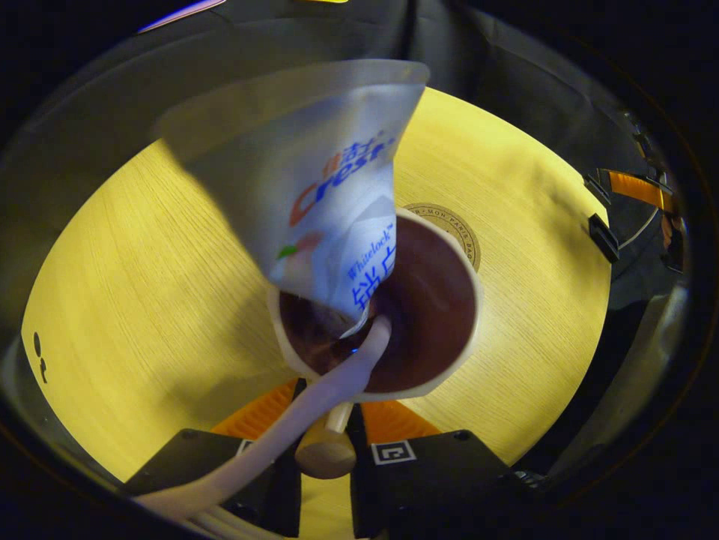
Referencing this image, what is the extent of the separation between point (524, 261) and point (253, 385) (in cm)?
27.8

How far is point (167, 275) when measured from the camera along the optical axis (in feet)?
0.560

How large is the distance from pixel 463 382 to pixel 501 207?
8.09 inches

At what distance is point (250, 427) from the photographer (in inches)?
2.97

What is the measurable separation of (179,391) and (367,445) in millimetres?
174

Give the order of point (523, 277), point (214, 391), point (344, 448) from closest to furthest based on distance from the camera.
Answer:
1. point (344, 448)
2. point (214, 391)
3. point (523, 277)

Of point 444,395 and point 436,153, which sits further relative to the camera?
point 436,153

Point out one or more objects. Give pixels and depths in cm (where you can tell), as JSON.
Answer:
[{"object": "round brown coaster", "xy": [449, 225], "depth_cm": 20.9}, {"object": "white toothpaste tube", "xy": [329, 202]}, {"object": "pale toothbrush", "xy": [314, 397]}]

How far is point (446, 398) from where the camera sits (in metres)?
0.154

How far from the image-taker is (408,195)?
0.714 feet

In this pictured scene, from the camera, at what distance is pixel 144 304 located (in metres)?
0.157

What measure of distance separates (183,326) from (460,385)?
0.236m

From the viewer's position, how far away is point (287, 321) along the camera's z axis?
3.27 inches

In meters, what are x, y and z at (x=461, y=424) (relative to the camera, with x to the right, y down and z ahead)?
(0.089, 0.139, 0.144)

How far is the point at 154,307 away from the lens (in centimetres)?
15.8

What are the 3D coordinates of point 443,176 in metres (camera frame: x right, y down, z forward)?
(0.094, -0.114, 0.233)

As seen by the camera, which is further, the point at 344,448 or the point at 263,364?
the point at 263,364

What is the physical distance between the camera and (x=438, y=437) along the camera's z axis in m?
0.069
